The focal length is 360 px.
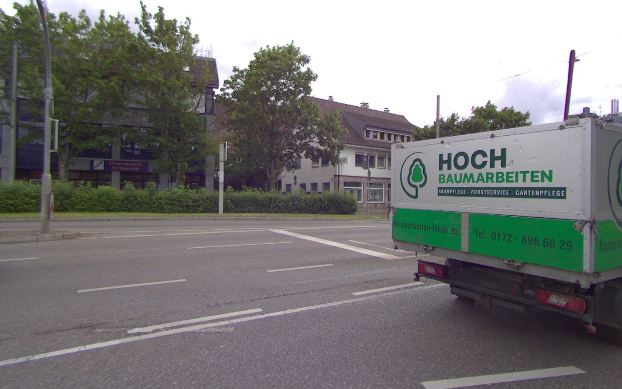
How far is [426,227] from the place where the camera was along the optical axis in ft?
10.9

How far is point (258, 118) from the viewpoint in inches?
1155

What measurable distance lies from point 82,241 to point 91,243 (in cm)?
57

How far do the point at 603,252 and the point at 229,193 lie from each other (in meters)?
20.5

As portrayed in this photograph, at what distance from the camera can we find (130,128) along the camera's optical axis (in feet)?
97.5

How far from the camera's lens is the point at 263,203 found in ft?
75.7

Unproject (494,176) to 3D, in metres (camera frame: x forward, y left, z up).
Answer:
(2.84, -1.41, 0.13)

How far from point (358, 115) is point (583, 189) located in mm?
40056

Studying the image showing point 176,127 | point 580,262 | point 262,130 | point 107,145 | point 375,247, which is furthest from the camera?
point 262,130

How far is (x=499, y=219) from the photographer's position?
2813 millimetres

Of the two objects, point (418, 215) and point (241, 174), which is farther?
point (241, 174)

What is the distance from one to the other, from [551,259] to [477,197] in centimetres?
65

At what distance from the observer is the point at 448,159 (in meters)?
3.13

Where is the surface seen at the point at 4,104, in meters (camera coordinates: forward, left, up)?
(26.52, 23.30, 6.53)

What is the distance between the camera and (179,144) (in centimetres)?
2680

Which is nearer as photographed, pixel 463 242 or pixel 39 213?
pixel 463 242

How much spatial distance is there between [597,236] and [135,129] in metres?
32.3

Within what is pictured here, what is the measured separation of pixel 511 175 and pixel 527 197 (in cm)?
19

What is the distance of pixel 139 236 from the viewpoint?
10417 millimetres

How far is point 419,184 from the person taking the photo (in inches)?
133

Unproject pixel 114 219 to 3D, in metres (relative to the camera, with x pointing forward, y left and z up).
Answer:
(14.70, 8.17, -1.00)

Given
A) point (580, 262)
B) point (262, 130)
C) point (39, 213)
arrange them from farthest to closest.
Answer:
point (262, 130) > point (39, 213) > point (580, 262)

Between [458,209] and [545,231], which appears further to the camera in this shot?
[458,209]
